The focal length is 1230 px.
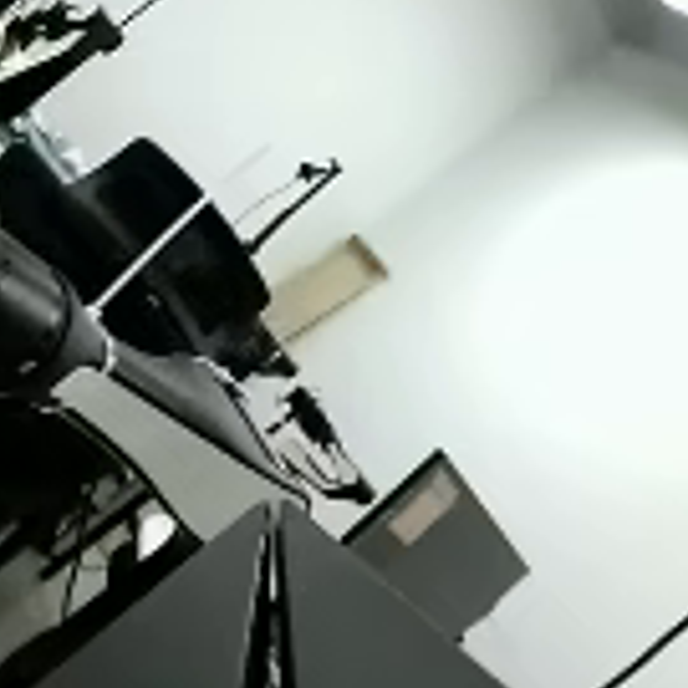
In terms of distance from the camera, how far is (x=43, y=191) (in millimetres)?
1701

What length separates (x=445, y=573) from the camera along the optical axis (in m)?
1.799

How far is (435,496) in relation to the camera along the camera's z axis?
1690 millimetres

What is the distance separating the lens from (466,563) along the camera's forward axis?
1.816 meters

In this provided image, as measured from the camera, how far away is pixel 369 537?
1648mm

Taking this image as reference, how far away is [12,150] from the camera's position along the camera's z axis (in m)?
1.697

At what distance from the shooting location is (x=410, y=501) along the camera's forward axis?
5.458ft
